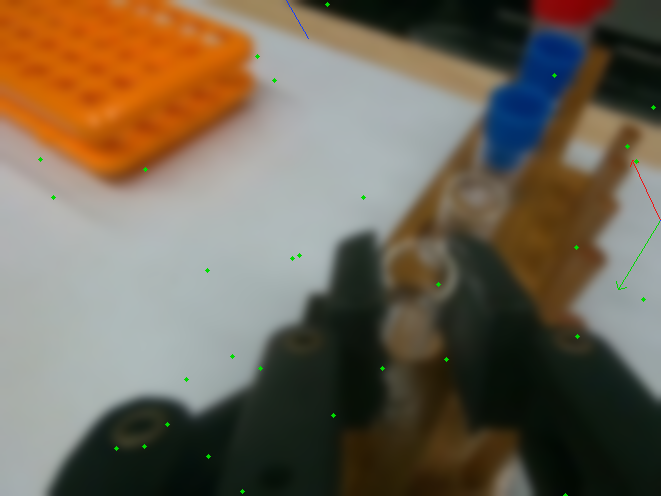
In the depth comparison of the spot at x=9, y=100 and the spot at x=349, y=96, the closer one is the spot at x=9, y=100.
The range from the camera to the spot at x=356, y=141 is 30.1 cm.
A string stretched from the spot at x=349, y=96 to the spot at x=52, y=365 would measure 25.2 cm.
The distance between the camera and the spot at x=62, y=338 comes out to 20.5 cm.
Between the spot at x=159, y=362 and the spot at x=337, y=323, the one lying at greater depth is the spot at x=159, y=362.
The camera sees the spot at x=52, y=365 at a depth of 19.7 cm.
